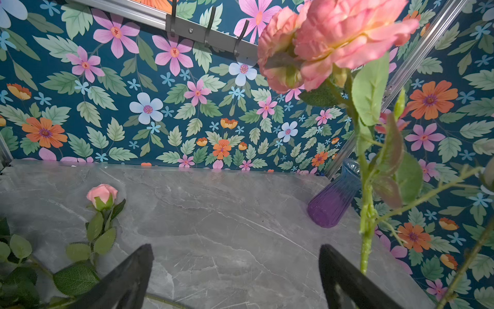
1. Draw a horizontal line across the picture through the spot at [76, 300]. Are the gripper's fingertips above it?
Yes
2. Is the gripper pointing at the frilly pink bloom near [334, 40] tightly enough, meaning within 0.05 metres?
No
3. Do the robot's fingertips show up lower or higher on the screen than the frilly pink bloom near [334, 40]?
Lower
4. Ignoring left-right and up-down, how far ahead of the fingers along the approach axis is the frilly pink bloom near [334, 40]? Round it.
0.07 metres
